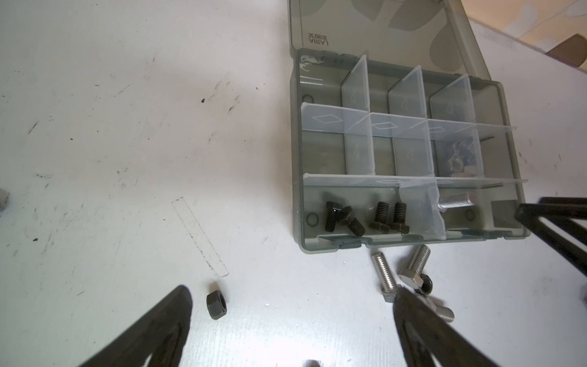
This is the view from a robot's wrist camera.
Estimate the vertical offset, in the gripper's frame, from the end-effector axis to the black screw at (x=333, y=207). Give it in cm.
down: 4.1
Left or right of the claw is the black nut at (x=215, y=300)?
left
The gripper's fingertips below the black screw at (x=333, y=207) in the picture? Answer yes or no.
yes
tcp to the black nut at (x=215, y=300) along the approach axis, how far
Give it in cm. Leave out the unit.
6.2
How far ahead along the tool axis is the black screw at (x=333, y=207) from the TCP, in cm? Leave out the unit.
13.6
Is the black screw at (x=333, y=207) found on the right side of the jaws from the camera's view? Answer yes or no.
yes
